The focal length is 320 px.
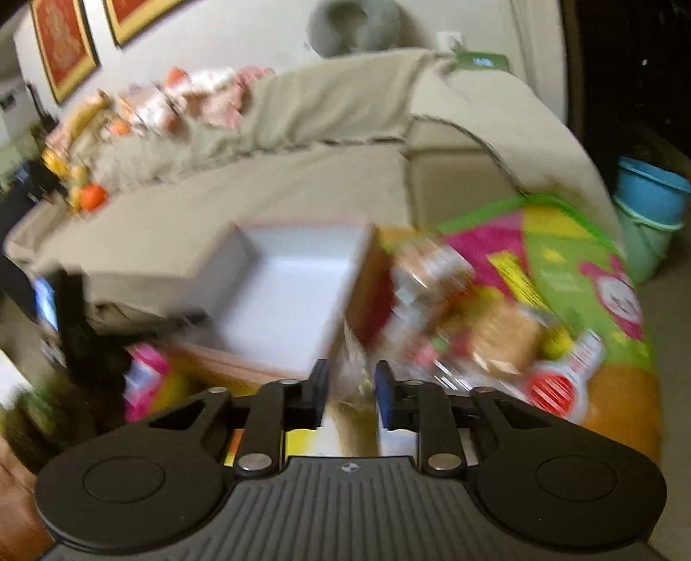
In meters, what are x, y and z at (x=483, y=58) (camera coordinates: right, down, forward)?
(0.373, -0.655, 0.665)

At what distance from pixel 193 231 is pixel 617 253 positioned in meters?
0.870

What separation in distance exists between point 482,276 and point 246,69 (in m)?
1.088

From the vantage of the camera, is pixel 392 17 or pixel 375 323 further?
pixel 392 17

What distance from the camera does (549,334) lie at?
0.243 metres

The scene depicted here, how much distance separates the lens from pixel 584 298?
28.4 cm

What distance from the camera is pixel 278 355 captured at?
1.034 feet

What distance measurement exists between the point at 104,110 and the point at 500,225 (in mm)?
2032

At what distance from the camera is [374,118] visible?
87.1 cm

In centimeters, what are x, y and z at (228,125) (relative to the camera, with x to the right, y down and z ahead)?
(-44.1, -60.3, 99.5)

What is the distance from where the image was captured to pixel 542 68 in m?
0.477

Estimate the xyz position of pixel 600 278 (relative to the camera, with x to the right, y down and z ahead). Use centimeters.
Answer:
(30.0, -1.7, 30.0)

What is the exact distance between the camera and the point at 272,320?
0.354 meters

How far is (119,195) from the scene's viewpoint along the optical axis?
4.101ft

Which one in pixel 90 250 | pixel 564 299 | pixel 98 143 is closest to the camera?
pixel 564 299

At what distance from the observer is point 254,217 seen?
0.695m

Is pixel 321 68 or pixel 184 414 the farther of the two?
pixel 321 68

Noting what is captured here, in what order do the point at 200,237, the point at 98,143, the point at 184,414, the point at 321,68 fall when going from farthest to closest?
the point at 98,143 → the point at 321,68 → the point at 200,237 → the point at 184,414

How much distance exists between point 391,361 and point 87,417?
26.8 centimetres

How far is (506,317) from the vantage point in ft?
0.839

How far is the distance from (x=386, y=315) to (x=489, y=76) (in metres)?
0.698

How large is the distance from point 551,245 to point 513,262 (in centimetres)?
8.6

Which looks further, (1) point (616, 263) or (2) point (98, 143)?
(2) point (98, 143)
